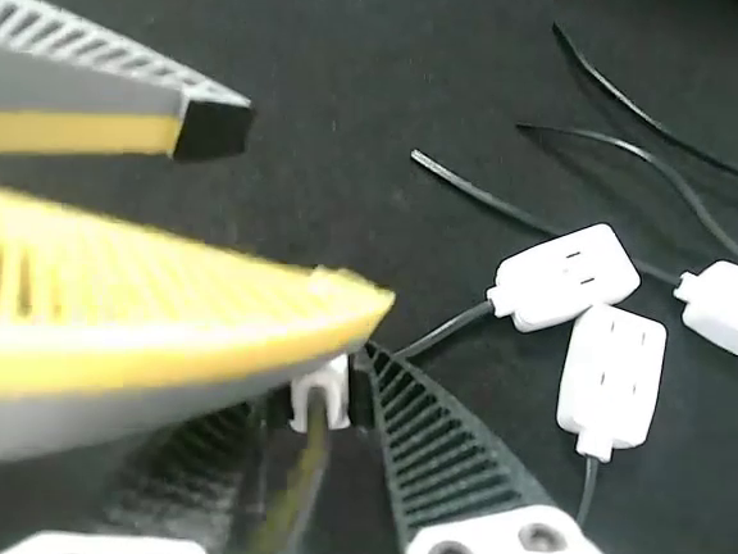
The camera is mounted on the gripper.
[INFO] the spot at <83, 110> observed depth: 0.105 m
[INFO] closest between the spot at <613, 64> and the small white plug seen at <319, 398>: the small white plug seen at <319, 398>
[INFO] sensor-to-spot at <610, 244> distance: 0.234 m
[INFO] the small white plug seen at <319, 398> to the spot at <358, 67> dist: 0.221 m
